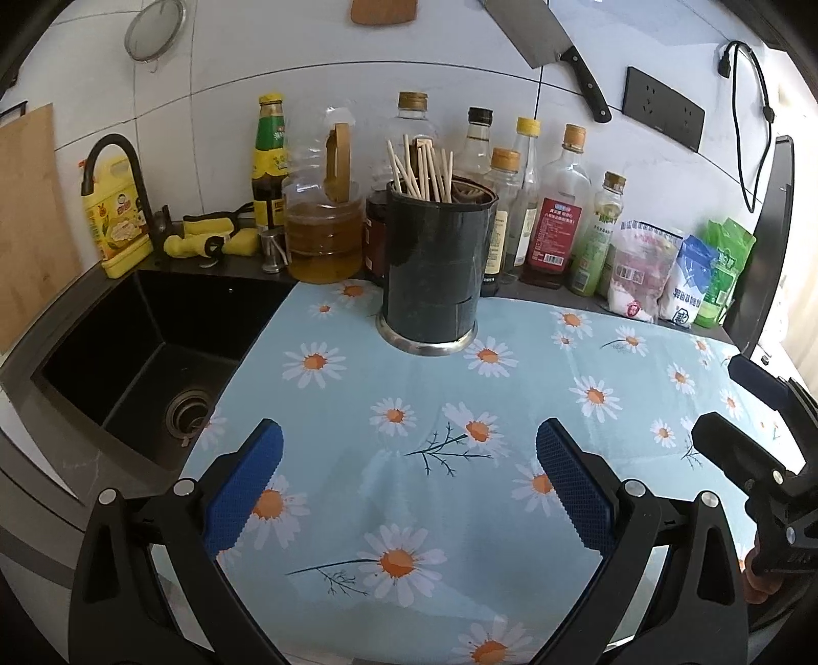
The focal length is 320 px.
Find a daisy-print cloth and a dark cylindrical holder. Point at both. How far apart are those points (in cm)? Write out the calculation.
Daisy-print cloth: pixel (410, 529), depth ≈ 19.6 cm
Dark cylindrical holder: pixel (435, 243), depth ≈ 26.0 cm
Offset in the image plane ≈ 21.9 cm
Depth offset = 26.0 - 19.6 = 6.4 cm
Distance = √(offset in the image plane² + depth offset²) = √(21.9² + 6.4²) = 22.8 cm
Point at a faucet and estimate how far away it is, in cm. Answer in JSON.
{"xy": [154, 227], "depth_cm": 42.9}
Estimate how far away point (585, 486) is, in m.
0.07
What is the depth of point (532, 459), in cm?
24.4
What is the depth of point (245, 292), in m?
0.45
